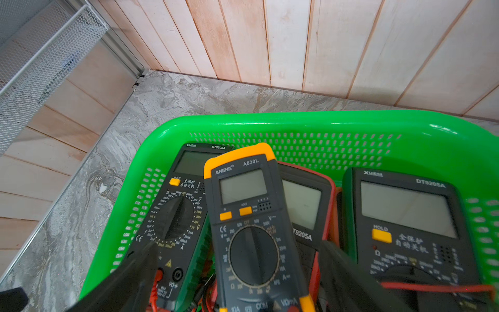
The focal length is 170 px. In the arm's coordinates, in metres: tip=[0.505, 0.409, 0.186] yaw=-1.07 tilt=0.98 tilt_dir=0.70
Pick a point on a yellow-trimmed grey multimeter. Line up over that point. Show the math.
Yellow-trimmed grey multimeter: pixel (260, 278)
Where the gripper would land: (254, 253)
Offset right in the picture ~ 0.004 m
Offset up in the picture ~ -0.015 m
Picture right, in the arm's axes = (cos(yaw), sin(yaw)) = (cos(-1.07), sin(-1.07)) = (0.480, -0.877)
Picture up, in the arm's axes = (-sin(yaw), cos(yaw)) = (0.877, 0.480)
Move = offset right * picture right + offset up * picture up = 0.004 * (0.480, -0.877) + (-0.015) * (0.877, 0.480) = (-0.011, -0.011) m
New position = tip + move = (0.505, 0.409) + (-0.011, -0.011) = (0.494, 0.398) m
Length of the move = sqrt((-0.011)**2 + (-0.011)**2) = 0.016 m
Lined up before moving (within 0.02 m)? 0.016 < 0.02, so yes
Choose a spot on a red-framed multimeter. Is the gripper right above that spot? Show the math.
Red-framed multimeter: pixel (309, 187)
Where the gripper would land: (254, 253)
Offset right in the picture ~ 0.048 m
Offset up in the picture ~ 0.052 m
Picture right, in the arm's axes = (cos(yaw), sin(yaw)) = (cos(-1.07), sin(-1.07)) = (0.480, -0.877)
Picture up, in the arm's axes = (-sin(yaw), cos(yaw)) = (0.877, 0.480)
Move = offset right * picture right + offset up * picture up = 0.048 * (0.480, -0.877) + 0.052 * (0.877, 0.480) = (0.069, -0.017) m
New position = tip + move = (0.505, 0.409) + (0.069, -0.017) = (0.574, 0.392) m
Length of the move = sqrt(0.069**2 + (-0.017)**2) = 0.071 m
Lined up (within 0.02 m)? 0.071 >= 0.02, so no
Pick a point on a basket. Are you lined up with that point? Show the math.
Basket: pixel (430, 144)
Where the gripper would land: (254, 253)
Offset right in the picture ~ 0.162 m
Offset up in the picture ~ 0.085 m
Picture right, in the arm's axes = (cos(yaw), sin(yaw)) = (cos(-1.07), sin(-1.07)) = (0.480, -0.877)
Picture up, in the arm's axes = (-sin(yaw), cos(yaw)) = (0.877, 0.480)
Move = offset right * picture right + offset up * picture up = 0.162 * (0.480, -0.877) + 0.085 * (0.877, 0.480) = (0.152, -0.101) m
New position = tip + move = (0.505, 0.409) + (0.152, -0.101) = (0.657, 0.308) m
Length of the move = sqrt(0.152**2 + (-0.101)**2) = 0.182 m
Lined up (within 0.02 m)? 0.182 >= 0.02, so no
